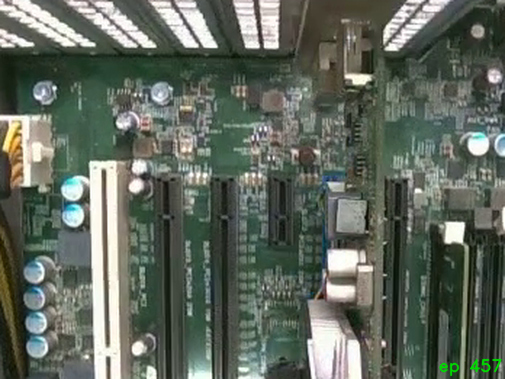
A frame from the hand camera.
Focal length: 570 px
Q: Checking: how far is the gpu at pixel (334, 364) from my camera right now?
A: The gpu at pixel (334, 364) has a depth from the camera of 12.2 centimetres.
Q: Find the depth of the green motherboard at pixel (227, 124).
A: From where the picture was taken, the green motherboard at pixel (227, 124) is about 21.0 centimetres away.
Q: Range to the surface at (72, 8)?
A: From the look of it, the surface at (72, 8) is 15.0 centimetres from the camera.
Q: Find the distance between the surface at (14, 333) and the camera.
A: The surface at (14, 333) appears at a camera distance of 20.9 centimetres.
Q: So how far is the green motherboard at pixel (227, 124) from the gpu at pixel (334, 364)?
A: The vector from the green motherboard at pixel (227, 124) to the gpu at pixel (334, 364) has a length of 11.1 centimetres.
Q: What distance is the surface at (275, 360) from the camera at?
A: The photo places the surface at (275, 360) at a depth of 21.2 centimetres.
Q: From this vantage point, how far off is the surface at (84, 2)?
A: Looking through the camera, the surface at (84, 2) is about 14.4 centimetres away.
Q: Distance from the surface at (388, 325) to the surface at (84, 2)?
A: A string stretched from the surface at (84, 2) to the surface at (388, 325) would measure 14.6 centimetres.
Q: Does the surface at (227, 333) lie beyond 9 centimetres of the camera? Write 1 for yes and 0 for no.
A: 1
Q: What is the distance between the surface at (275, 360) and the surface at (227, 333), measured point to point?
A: The vector from the surface at (275, 360) to the surface at (227, 333) has a length of 2.1 centimetres.
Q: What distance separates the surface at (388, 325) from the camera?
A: Along the camera's viewing axis, the surface at (388, 325) is 20.6 centimetres out.
